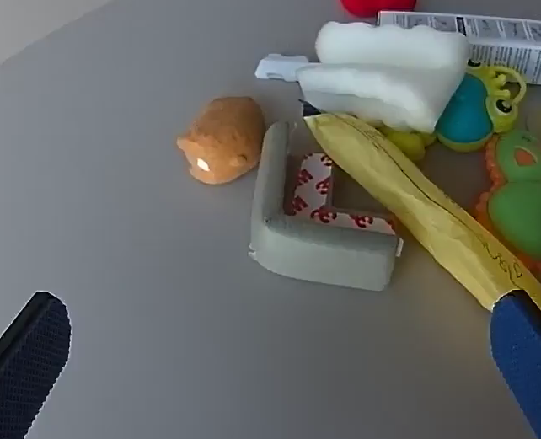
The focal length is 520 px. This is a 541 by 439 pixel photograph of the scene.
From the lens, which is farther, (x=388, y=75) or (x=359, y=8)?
(x=359, y=8)

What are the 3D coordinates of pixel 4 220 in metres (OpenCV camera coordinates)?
(-0.135, 0.003, 0.241)

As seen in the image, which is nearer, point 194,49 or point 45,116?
point 45,116

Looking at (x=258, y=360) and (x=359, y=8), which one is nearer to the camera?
(x=258, y=360)

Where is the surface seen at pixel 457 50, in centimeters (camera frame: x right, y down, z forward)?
(8.3, -7.3, 21.0)

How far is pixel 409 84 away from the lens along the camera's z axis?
0.208 meters

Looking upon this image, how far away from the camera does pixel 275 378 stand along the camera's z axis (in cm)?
19.5

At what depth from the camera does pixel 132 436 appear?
0.184 meters

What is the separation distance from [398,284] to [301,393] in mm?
61

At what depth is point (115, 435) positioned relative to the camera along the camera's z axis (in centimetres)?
18.4

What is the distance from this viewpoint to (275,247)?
198 mm

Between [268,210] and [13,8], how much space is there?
235 mm

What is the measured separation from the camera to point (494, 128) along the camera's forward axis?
23.1cm

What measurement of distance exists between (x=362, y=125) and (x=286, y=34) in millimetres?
115

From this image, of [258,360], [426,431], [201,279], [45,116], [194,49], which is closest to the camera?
[426,431]

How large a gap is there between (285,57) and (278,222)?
0.129 m

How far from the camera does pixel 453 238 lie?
0.182m

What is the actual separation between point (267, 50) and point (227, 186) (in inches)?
3.98

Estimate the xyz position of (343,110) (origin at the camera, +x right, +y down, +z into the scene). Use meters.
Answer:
(0.033, -0.050, 0.233)

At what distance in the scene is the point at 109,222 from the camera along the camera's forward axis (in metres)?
0.237

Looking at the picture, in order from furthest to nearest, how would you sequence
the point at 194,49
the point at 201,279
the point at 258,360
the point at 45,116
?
the point at 194,49 > the point at 45,116 > the point at 201,279 > the point at 258,360

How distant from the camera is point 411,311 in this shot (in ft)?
0.676

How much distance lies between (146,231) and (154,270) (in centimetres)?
2.1
